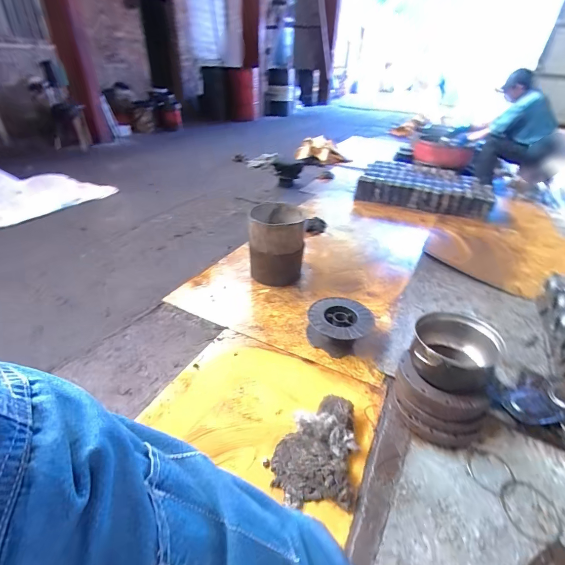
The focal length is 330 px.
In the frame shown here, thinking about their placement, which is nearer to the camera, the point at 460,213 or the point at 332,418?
the point at 332,418

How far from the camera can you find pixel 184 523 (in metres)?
0.18

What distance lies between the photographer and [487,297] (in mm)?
1562

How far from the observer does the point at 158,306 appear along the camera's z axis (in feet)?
5.01

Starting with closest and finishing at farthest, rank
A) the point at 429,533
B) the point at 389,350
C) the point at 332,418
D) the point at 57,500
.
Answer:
the point at 57,500 → the point at 429,533 → the point at 332,418 → the point at 389,350

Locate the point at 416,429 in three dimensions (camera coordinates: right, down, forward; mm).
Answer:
(369, 407, 907)

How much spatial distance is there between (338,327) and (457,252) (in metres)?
1.04

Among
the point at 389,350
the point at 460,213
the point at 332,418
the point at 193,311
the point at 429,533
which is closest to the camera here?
the point at 429,533

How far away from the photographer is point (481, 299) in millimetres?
1543

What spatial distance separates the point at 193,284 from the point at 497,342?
1311 millimetres

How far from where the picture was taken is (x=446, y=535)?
28.67 inches

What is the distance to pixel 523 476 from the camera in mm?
837

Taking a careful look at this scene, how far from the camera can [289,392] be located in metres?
1.07

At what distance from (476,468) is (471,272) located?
1112 millimetres

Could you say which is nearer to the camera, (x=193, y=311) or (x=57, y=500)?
(x=57, y=500)

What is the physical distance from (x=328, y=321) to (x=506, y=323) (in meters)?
0.75

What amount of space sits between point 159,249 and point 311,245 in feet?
3.49

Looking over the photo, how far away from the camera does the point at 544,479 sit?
83.1 cm

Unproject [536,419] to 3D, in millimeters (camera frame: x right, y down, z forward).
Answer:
(749, 403, 970)

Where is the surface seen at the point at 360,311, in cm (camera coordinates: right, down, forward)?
(31.0, 11.7, 130.3)

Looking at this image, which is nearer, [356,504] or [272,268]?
[356,504]

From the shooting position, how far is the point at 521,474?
2.757 feet

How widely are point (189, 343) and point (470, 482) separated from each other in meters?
1.01
